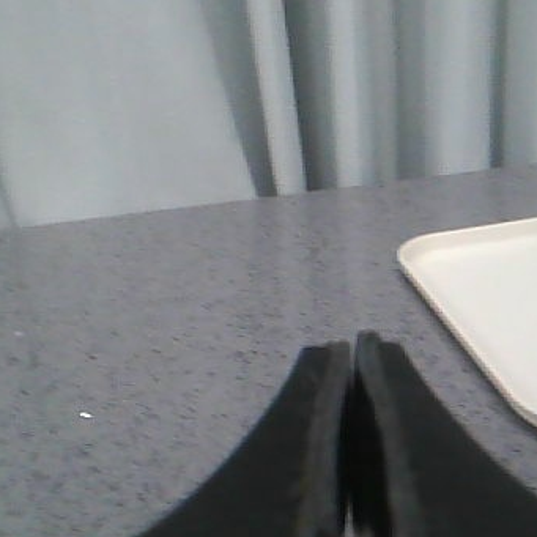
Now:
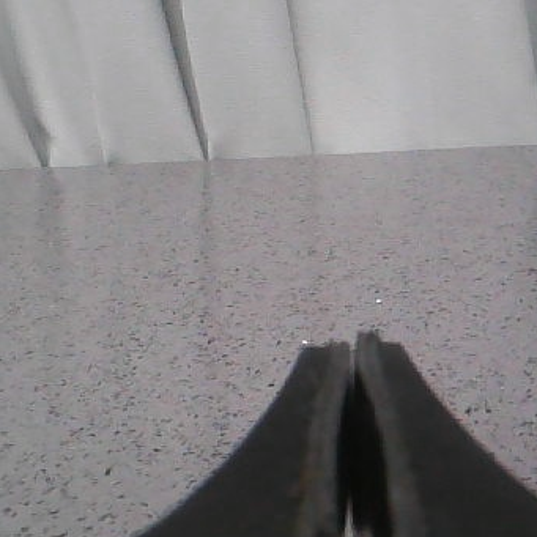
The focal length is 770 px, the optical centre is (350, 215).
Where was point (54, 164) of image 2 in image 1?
out of view
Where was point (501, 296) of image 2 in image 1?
[210, 389]
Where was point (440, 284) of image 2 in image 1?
[149, 382]
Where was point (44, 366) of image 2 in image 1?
out of view
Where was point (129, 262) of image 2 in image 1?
out of view
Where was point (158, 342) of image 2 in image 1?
out of view
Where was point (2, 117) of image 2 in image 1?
out of view
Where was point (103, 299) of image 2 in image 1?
out of view
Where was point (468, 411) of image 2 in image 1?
hidden
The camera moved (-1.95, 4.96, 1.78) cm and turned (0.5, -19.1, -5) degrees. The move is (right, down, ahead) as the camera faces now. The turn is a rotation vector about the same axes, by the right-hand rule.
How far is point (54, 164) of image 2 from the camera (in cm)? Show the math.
Match in image 1: out of view, so can't triangulate
Depth by eye ~ 65.3 cm
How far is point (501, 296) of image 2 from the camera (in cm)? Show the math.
Match in image 1: (210, 389)
Lens distortion: small
Without the rotation = (210, 389) rotated by (-0.5, 19.1, 5) degrees = (454, 393)
Disparity in y = 393 - 296 = 97 px
Pixels from centre = 393 - 215 = 178 px
Depth = (focal length * move down - pixels from centre * move ahead) / disparity = (770 * 4.96 - 178 * 1.78) / 97 = (3819.2 - 316.84) / 97 = 3502.36 / 97 = 36.1 cm
